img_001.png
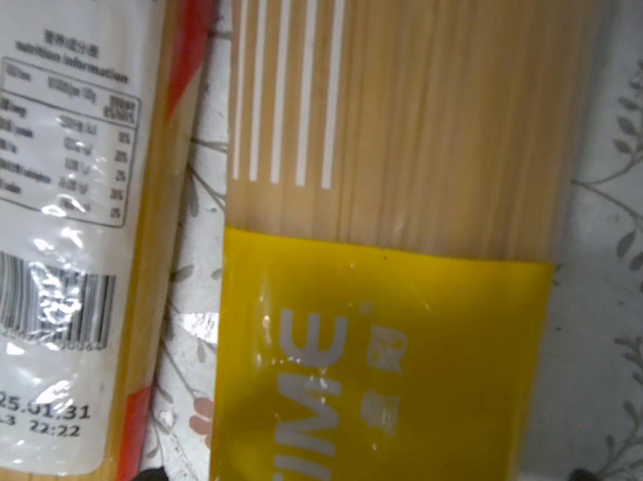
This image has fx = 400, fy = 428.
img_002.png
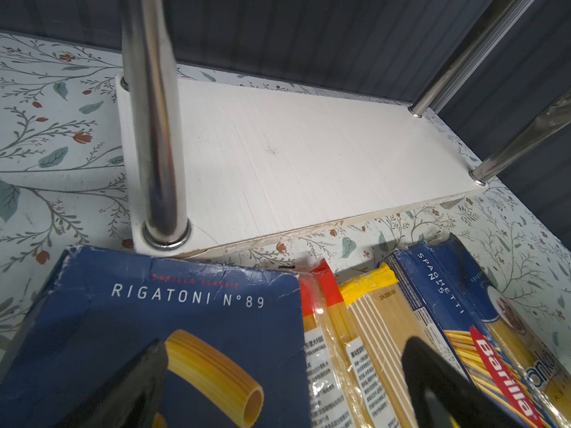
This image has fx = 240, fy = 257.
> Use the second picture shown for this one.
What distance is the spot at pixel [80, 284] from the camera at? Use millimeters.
127
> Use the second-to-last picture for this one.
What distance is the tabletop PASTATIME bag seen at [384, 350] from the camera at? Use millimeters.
83
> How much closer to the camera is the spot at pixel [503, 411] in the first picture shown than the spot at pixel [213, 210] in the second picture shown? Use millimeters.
103
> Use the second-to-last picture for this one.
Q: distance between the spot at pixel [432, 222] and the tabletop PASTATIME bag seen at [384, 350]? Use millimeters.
27
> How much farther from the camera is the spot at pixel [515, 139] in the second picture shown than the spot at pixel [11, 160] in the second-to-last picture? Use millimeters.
243
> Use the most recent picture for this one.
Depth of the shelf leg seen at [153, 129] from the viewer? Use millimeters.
91
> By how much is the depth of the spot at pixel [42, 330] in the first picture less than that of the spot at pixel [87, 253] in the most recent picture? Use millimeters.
25
